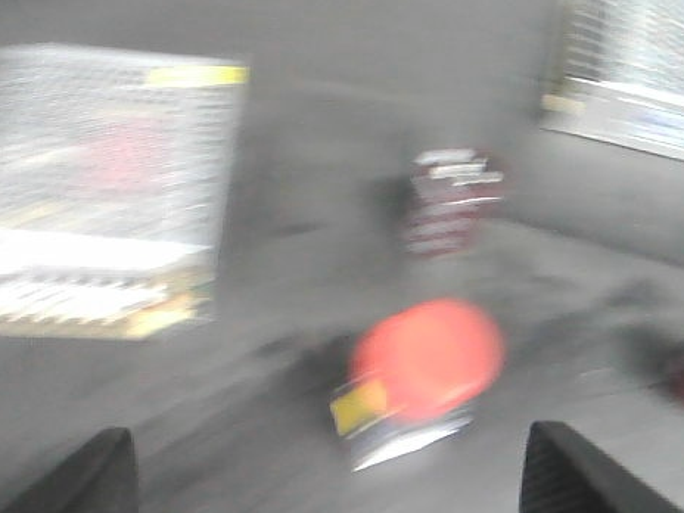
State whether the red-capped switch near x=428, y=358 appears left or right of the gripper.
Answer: Right.
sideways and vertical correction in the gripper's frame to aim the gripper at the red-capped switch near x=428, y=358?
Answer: Right 3.3 cm, then down 4.0 cm.
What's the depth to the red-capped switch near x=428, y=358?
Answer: Approx. 24.7 cm.
